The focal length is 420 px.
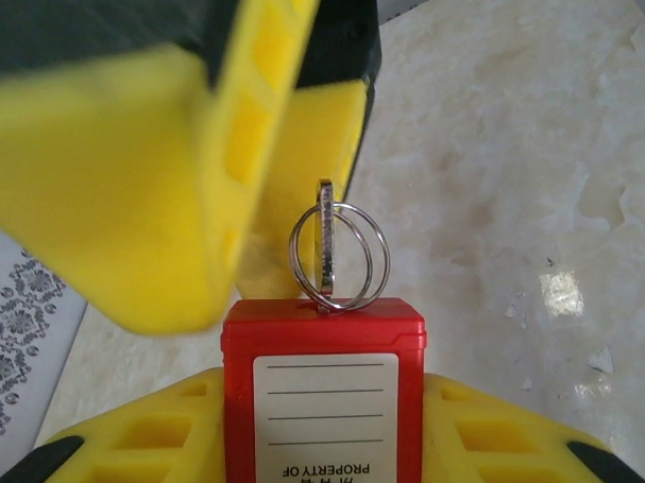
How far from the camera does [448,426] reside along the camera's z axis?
0.225 ft

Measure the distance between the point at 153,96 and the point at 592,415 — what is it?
0.900ft

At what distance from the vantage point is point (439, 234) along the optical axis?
1.114 feet

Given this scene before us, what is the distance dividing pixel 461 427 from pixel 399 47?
1.676 feet

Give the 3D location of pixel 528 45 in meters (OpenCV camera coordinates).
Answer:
(0.193, -0.184, 0.391)

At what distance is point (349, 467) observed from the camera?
7.7 cm

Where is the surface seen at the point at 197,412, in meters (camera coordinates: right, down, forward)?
(-0.022, 0.030, 0.073)

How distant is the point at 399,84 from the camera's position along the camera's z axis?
1.528ft

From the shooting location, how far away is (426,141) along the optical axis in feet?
1.31

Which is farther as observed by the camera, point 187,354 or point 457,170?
point 187,354

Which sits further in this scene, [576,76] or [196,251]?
[576,76]

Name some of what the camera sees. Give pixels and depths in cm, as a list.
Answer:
- red padlock (323, 337): 7.6 cm
- silver key (327, 245): 8.4 cm

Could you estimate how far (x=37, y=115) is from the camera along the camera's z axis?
0.04 m

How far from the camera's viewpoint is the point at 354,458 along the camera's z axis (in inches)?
3.03

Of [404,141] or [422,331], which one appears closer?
[422,331]

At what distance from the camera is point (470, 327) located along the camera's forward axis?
28.8 centimetres

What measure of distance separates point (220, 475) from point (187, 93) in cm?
6.3

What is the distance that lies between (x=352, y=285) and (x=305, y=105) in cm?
26.0
